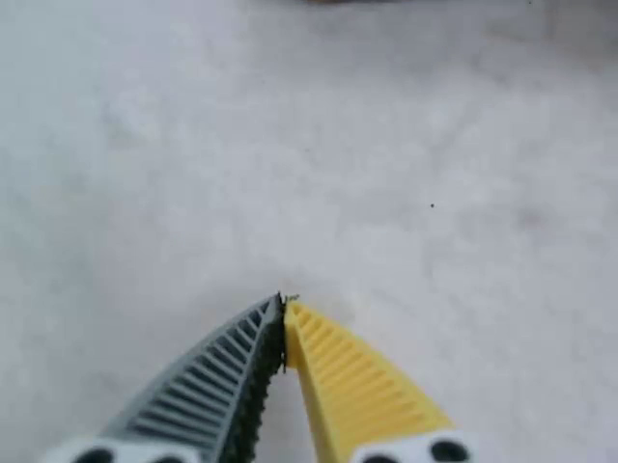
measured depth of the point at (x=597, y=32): 0.135m
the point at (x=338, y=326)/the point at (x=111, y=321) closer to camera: the point at (x=338, y=326)
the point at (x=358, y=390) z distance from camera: 0.094m
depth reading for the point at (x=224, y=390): 0.095m
